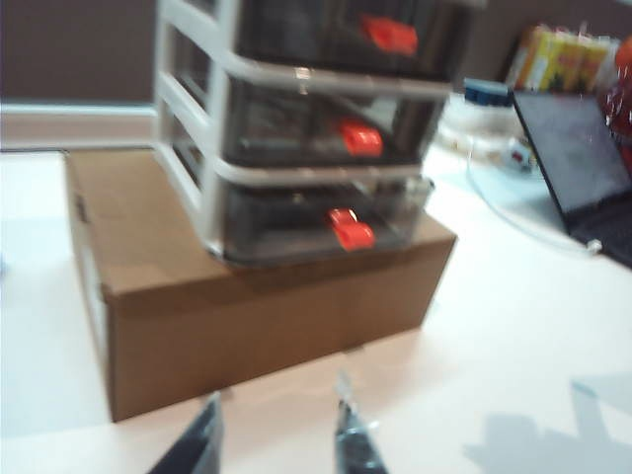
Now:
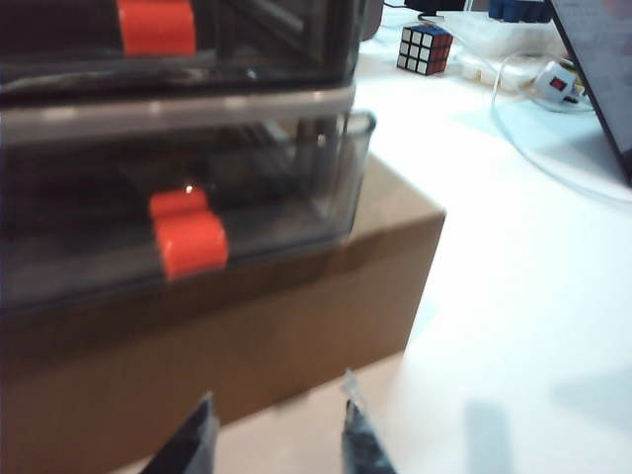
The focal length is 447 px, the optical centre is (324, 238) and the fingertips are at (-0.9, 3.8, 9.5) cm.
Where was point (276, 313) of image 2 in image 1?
[362, 285]
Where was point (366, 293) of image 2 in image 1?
[408, 282]
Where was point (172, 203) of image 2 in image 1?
[341, 218]
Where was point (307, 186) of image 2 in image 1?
[384, 216]
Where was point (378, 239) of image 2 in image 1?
[420, 248]
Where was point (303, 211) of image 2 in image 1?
[385, 229]
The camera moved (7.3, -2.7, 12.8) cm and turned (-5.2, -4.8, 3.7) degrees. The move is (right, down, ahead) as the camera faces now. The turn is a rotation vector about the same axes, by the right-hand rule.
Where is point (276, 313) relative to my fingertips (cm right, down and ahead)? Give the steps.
Match in image 1: (362, 285)
Lens distortion: small
Without the rotation = (362, 285) rotated by (5.2, 4.8, -3.7) degrees = (401, 241)
Parallax in x = 401 - 276 = 125 px
Pixels from centre = 401 - 324 = 77 px
Depth = (focal length · move right - pixels from centre · move ahead) / parallax = (447 · 7.3 - 77 · 12.8) / 125 = (3263.1 - 985.6) / 125 = 2277.5 / 125 = 18.2 cm
Right of the camera = (x - centre x) · depth / focal length = (276 - 324) · 18.2 / 447 = -2.0 cm
Down from the camera = (y - centre y) · depth / focal length = (313 - 238) · 18.2 / 447 = 3.1 cm
From the fingertips = (right, down, depth) - fingertips = (-2.0, 3.1, 18.2) - (-0.9, 3.8, 9.5) = (-1.1, -0.7, 8.7) cm
Between the fingers? no
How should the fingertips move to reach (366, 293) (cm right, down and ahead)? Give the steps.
Match in image 1: (408, 282)
Lens distortion: small
Without the rotation = (408, 282) rotated by (5.2, 4.8, -3.7) degrees = (448, 235)
Parallax in x = 448 - 366 = 82 px
Pixels from centre = 448 - 324 = 124 px
Depth = (focal length · move right - pixels from centre · move ahead) / parallax = (447 · 7.3 - 124 · 12.8) / 82 = (3263.1 - 1587.2) / 82 = 1675.9 / 82 = 20.4 cm
Right of the camera = (x - centre x) · depth / focal length = (366 - 324) · 20.4 / 447 = 1.9 cm
Down from the camera = (y - centre y) · depth / focal length = (293 - 238) · 20.4 / 447 = 2.5 cm
From the fingertips = (right, down, depth) - fingertips = (1.9, 2.5, 20.4) - (-0.9, 3.8, 9.5) = (2.8, -1.3, 10.9) cm
Between the fingers? no
